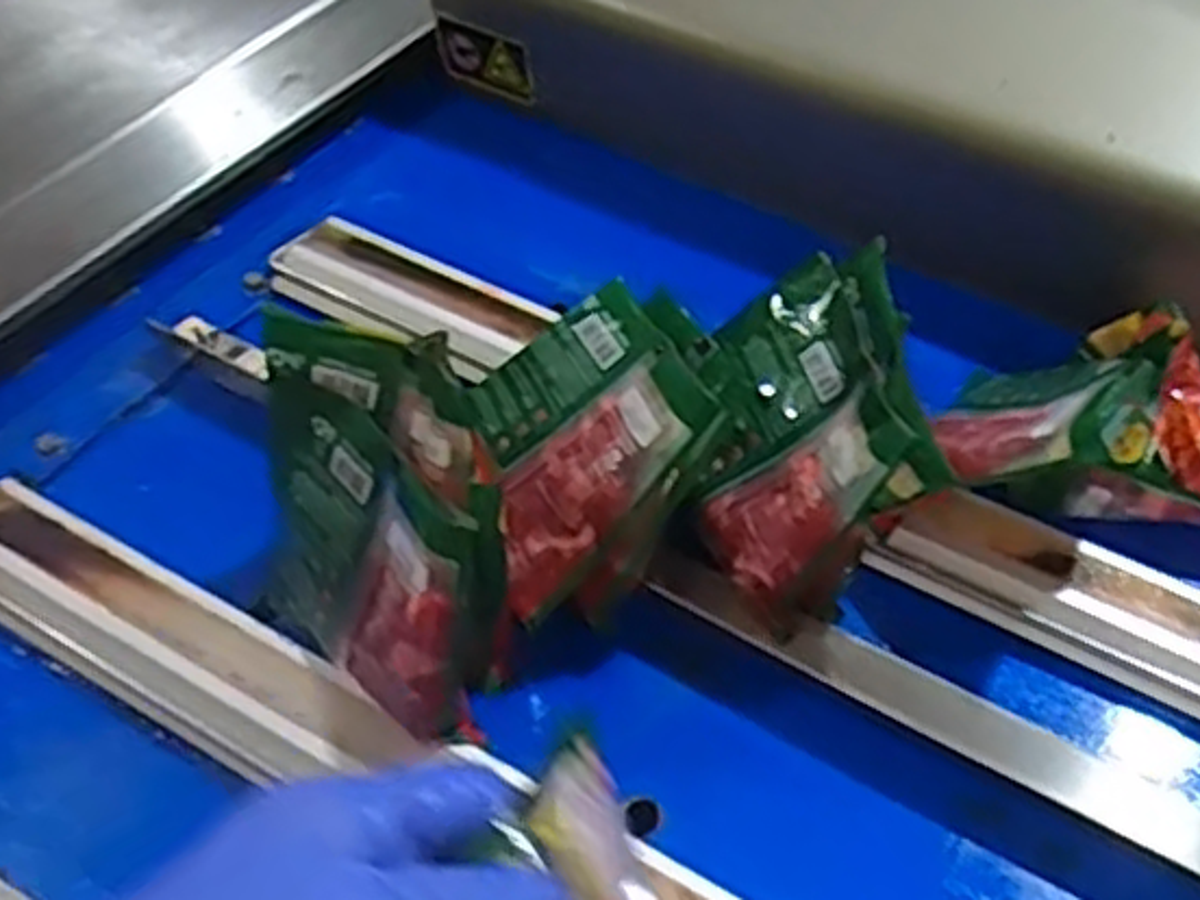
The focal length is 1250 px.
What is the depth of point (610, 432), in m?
0.552
